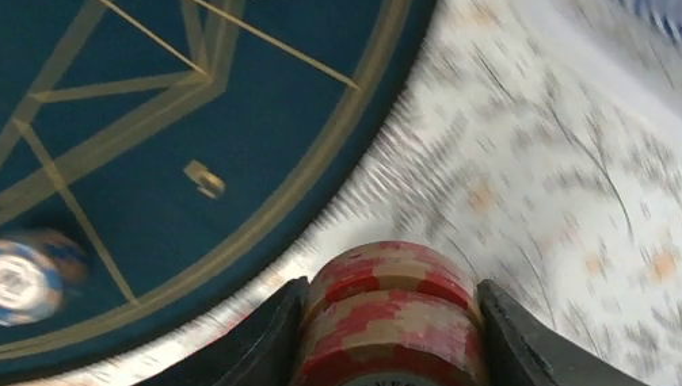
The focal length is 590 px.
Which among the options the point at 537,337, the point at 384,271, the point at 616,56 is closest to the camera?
the point at 537,337

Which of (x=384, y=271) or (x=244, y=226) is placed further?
(x=244, y=226)

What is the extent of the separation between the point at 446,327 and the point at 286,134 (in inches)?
8.50

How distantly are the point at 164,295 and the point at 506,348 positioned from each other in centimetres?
26.1

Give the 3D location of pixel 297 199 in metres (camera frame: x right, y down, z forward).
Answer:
(-0.022, 0.004, 0.316)

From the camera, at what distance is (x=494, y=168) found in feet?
1.035

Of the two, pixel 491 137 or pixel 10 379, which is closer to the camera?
pixel 491 137

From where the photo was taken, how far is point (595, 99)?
308mm

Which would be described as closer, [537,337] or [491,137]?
[537,337]

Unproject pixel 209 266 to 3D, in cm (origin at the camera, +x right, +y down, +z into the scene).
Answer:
(-7.0, 4.0, 32.3)

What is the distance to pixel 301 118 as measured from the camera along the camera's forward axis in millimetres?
309

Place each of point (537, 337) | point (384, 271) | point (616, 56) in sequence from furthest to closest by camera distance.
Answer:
point (616, 56) > point (384, 271) > point (537, 337)

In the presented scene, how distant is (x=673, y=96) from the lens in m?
0.306

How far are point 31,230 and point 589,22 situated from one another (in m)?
0.310

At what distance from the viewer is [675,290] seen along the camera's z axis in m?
0.324

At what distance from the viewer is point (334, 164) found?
313 millimetres

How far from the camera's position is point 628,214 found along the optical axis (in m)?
0.318

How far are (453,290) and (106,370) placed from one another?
0.281 metres

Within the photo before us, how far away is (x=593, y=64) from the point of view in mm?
305

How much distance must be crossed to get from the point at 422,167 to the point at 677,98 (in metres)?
0.145

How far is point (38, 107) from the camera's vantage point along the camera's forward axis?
0.311 metres

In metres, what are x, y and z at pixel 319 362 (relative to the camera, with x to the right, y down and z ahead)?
(-0.004, 0.030, 0.103)

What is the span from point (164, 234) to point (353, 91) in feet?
0.412
